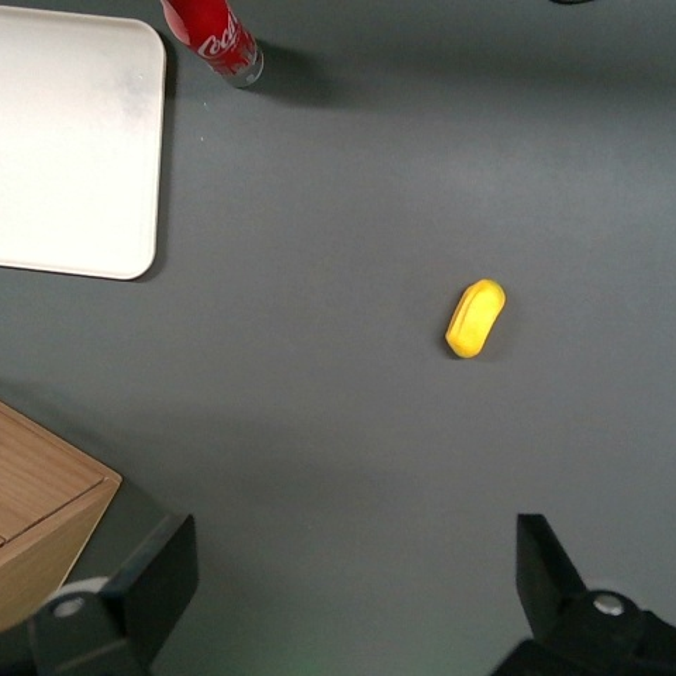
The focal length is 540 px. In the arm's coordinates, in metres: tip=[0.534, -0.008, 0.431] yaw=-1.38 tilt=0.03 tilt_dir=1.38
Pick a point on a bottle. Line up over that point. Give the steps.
Bottle: at (206, 27)
Going straight down, the gripper lands at: (389, 341)
Gap right in the image: about -0.142 m
Gap up in the image: about 0.277 m
Image right, in the arm's axes = (cos(yaw), sin(yaw)) = (cos(-1.38), sin(-1.38)) = (0.190, -0.982)
Image up, in the arm's axes = (-sin(yaw), cos(yaw)) = (0.982, 0.190)
Move = gap right * image right + gap up * image up = -0.142 * (0.190, -0.982) + 0.277 * (0.982, 0.190) = (0.245, 0.192) m
Target = tip + move = (0.534, -0.008) + (0.245, 0.192) = (0.779, 0.184) m
Distance to move = sqrt(0.245^2 + 0.192^2) = 0.311 m
Already lined up (within 0.02 m)? 0.311 >= 0.02, so no
